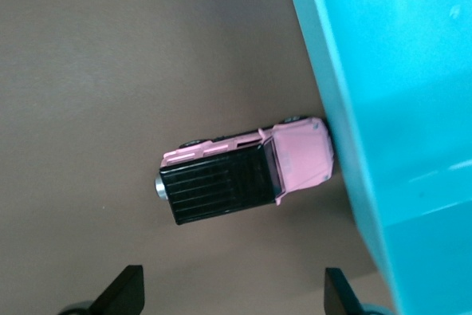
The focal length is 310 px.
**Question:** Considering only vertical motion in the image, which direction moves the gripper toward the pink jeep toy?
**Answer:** Up

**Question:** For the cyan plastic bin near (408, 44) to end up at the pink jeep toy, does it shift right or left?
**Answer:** Left

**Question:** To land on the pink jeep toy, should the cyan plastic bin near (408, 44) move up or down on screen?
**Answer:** Down

